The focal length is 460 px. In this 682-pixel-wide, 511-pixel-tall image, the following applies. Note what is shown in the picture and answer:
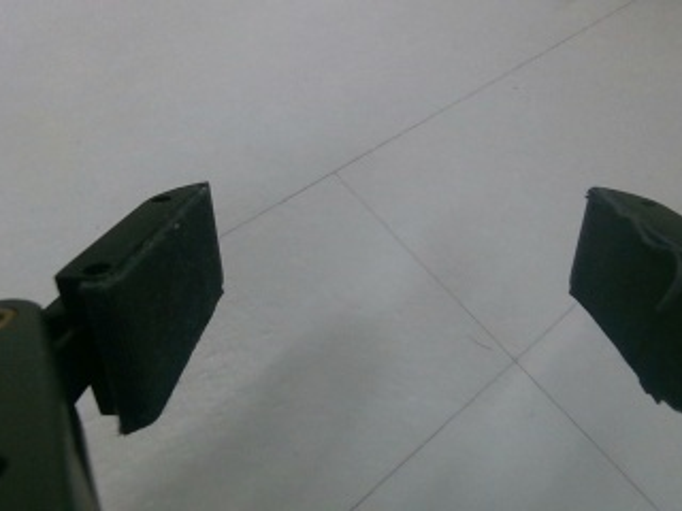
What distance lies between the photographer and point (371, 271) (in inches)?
6.05

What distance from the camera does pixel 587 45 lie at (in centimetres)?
21.7

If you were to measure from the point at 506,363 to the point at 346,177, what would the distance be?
0.282 feet

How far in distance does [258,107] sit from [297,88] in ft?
0.063

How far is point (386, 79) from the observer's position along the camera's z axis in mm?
201

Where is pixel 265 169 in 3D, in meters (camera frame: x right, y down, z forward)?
(-0.028, -0.032, 0.175)

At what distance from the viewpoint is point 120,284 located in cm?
7.0

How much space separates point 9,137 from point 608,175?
0.757 ft

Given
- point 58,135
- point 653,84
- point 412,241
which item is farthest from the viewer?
point 653,84

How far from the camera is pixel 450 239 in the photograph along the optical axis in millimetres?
161

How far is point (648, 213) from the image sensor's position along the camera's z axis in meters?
0.081

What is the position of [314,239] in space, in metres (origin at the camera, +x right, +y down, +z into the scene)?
(-0.009, -0.006, 0.160)

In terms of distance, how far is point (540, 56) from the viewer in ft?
0.695

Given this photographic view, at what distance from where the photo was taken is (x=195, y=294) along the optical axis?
0.093 meters

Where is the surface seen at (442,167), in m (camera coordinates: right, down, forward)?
(0.039, -0.034, 0.177)

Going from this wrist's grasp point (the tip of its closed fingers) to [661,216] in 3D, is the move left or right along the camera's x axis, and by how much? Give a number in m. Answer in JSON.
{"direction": "right", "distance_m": 0.047}

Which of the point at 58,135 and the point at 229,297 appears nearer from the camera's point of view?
the point at 229,297

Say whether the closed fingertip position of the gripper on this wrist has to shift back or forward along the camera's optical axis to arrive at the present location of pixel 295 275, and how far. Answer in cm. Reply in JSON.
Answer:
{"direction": "forward", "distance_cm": 4.5}

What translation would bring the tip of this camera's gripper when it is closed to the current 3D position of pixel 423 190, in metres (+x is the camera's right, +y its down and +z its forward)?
(0.020, -0.020, 0.064)

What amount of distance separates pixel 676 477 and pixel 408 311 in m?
0.087

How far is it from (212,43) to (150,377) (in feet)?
0.587

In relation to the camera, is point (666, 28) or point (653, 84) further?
point (666, 28)

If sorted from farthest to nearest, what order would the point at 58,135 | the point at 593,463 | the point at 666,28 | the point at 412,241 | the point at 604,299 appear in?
1. the point at 666,28
2. the point at 58,135
3. the point at 412,241
4. the point at 593,463
5. the point at 604,299

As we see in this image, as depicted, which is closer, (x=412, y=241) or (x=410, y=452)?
(x=410, y=452)

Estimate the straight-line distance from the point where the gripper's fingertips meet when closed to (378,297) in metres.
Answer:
0.045

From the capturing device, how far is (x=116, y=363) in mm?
72

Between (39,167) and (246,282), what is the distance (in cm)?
9.2
